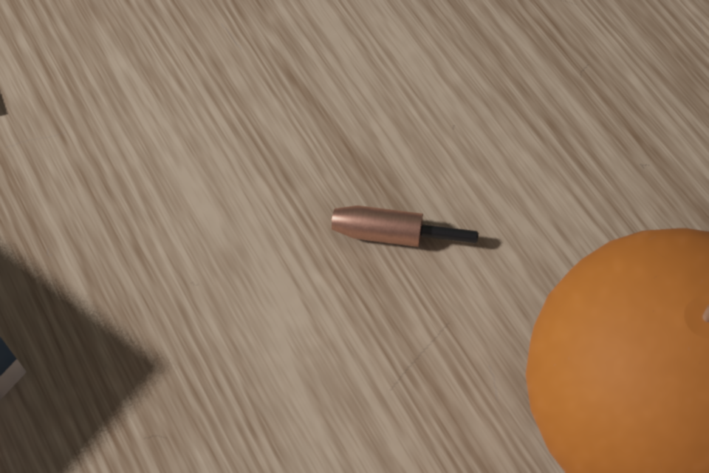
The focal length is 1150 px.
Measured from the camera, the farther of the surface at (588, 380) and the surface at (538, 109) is the surface at (538, 109).
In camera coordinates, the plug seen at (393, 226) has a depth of 35.4 cm.
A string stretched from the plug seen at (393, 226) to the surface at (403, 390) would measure 5.1 cm.
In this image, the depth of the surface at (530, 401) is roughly 30.1 cm.
